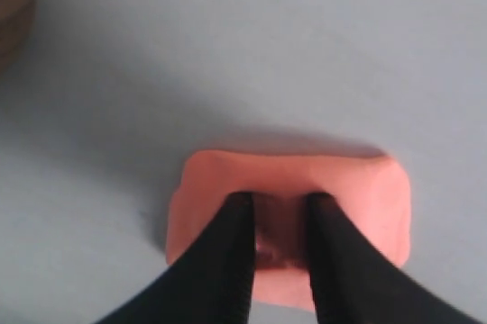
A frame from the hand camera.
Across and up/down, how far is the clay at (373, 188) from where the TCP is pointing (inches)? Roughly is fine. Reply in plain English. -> Before approaching the clay at (373, 188), the arm must first move 1in right and 1in up.
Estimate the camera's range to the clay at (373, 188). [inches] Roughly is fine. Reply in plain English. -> The clay at (373, 188) appears at a camera distance of 4in.
